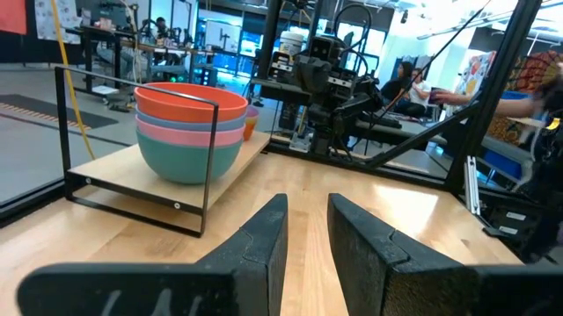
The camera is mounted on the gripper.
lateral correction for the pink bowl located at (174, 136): Left.
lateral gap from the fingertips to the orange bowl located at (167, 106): Left by 153mm.
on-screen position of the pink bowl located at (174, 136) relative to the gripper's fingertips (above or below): Above.
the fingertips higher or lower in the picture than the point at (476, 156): Lower.
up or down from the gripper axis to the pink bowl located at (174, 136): Down.
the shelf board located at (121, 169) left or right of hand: Left.
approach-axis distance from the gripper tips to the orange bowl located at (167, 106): 252mm.
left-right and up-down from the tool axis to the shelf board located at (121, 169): Left by 251mm / down by 100mm.
